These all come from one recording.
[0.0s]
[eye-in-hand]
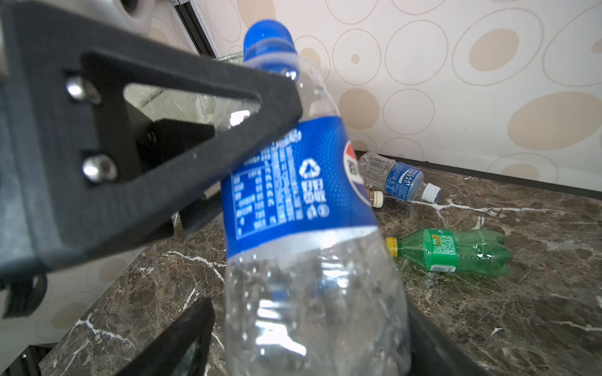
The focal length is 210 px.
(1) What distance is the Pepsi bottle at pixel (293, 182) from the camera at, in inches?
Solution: ~3.0 inches
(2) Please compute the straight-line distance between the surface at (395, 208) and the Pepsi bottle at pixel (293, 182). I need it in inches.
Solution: ~16.2 inches
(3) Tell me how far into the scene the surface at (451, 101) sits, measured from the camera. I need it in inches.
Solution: ~16.1 inches
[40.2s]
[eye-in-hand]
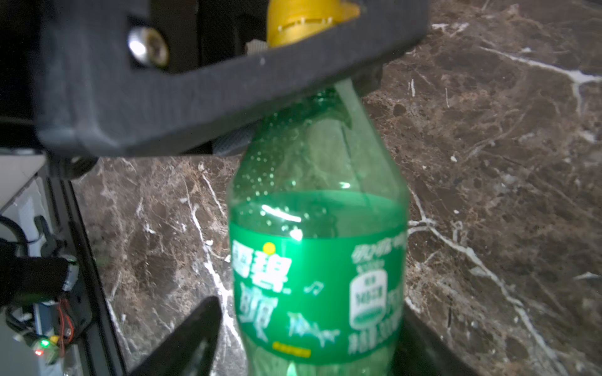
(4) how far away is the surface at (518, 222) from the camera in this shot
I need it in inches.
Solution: ~8.0 inches
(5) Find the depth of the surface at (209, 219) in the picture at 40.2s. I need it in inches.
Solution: ~12.1 inches
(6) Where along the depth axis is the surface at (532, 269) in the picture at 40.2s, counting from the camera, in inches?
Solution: ~7.5 inches
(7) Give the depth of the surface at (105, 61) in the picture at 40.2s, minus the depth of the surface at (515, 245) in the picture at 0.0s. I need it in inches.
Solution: -11.8 inches
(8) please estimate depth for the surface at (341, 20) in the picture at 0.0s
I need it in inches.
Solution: ~15.9 inches
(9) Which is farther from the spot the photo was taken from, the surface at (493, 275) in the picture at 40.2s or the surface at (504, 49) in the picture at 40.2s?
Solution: the surface at (504, 49) in the picture at 40.2s
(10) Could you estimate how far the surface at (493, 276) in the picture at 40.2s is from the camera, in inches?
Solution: ~7.7 inches
